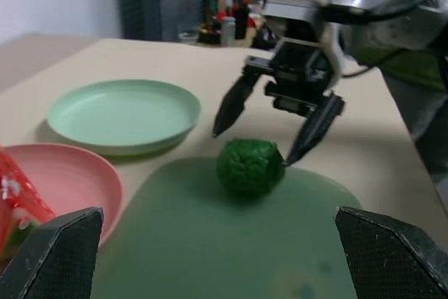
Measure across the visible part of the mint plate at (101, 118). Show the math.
Real size ≈ 18.6 cm
Edges: (47, 118), (198, 118)
Size in the image = 198 − 47 = 151 px
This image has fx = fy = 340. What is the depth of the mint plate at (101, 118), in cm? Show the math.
Depth = focal length × real size / size in the image = 340 × 18.6 / 151 = 41.9 cm
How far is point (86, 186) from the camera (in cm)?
31.8
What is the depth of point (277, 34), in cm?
29.2
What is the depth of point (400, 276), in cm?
7.0
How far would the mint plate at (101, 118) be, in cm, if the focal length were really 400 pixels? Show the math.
Depth = focal length × real size / size in the image = 400 × 18.6 / 151 = 49.3 cm
